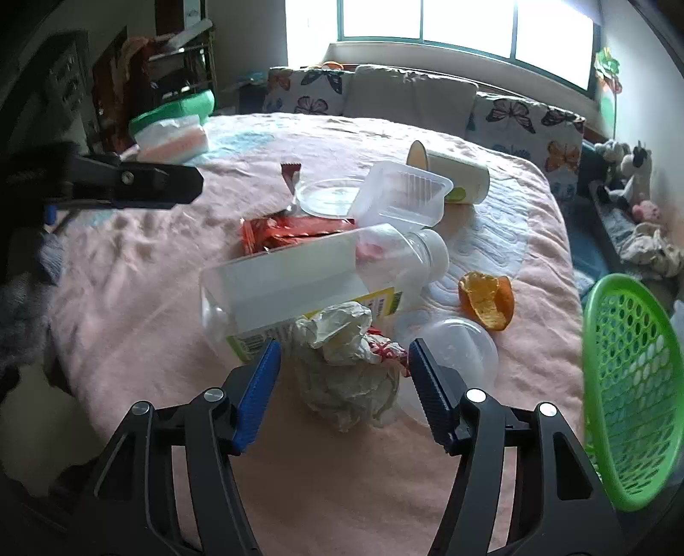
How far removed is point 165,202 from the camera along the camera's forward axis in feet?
0.312

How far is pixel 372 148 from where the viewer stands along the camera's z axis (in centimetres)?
39.5

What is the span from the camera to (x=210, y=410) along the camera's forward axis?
6.4 centimetres

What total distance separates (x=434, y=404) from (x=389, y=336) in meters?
0.091

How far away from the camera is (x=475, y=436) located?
0.183 feet

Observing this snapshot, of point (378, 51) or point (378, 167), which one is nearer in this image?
point (378, 167)

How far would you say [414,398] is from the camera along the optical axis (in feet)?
0.451

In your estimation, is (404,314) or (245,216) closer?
(404,314)

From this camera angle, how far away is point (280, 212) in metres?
0.236

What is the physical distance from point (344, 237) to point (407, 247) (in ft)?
0.136

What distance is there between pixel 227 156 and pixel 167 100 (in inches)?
59.08

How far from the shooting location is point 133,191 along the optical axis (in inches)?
3.15

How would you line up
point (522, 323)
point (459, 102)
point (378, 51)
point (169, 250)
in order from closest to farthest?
point (522, 323)
point (169, 250)
point (459, 102)
point (378, 51)

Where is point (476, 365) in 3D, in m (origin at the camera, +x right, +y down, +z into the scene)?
(0.075, 0.050, 0.129)

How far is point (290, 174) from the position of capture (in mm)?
250

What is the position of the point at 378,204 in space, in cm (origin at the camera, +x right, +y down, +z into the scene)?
(2.3, -4.7, 16.7)

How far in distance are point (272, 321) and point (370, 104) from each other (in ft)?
3.995

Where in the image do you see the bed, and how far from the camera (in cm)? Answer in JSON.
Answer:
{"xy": [128, 265], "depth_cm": 21.2}
